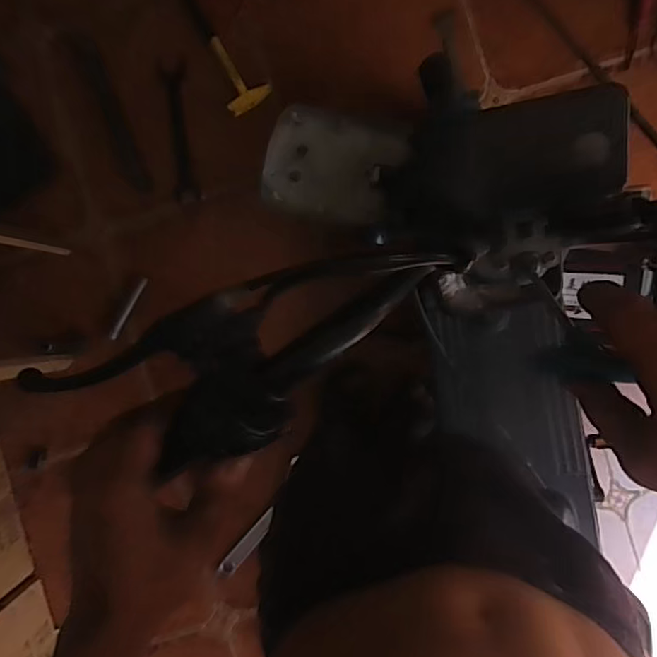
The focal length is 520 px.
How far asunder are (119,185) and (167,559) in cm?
107.5

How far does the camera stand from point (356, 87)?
1117mm

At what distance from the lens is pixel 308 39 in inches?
44.42

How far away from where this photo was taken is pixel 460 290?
0.745m

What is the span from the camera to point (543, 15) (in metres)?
1.149

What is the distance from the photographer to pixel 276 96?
1.154 metres

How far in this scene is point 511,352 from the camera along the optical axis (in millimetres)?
894

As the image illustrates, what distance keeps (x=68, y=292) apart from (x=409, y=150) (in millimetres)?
841

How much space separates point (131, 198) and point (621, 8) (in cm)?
116.4

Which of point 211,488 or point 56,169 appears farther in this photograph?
point 56,169

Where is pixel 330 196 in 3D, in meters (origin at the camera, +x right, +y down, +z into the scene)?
(0.003, -0.219, 0.856)

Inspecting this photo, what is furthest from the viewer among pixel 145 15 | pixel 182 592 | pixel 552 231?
pixel 145 15

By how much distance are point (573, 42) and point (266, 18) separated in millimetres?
685

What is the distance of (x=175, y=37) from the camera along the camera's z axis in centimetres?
112.1

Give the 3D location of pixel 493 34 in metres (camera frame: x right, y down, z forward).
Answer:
(0.370, -0.659, 1.154)

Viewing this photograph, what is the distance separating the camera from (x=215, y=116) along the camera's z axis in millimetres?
1151

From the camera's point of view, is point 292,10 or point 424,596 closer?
point 424,596

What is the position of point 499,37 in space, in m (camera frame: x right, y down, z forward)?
(0.382, -0.653, 1.155)

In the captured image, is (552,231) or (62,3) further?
(62,3)

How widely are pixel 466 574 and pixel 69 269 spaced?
1.123 meters

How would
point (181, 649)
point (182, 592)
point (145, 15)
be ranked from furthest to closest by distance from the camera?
point (181, 649), point (145, 15), point (182, 592)

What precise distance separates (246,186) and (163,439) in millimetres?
980

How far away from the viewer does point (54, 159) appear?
1.174 meters
